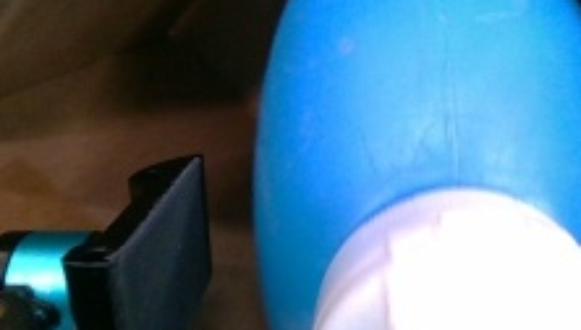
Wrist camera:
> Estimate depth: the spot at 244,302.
The spot at 244,302 sits about 0.115 m away.
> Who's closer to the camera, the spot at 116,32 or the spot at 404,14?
That's the spot at 404,14.
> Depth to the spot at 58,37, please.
Roughly 0.117 m.
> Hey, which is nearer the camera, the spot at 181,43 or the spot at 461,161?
It looks like the spot at 461,161 is nearer.
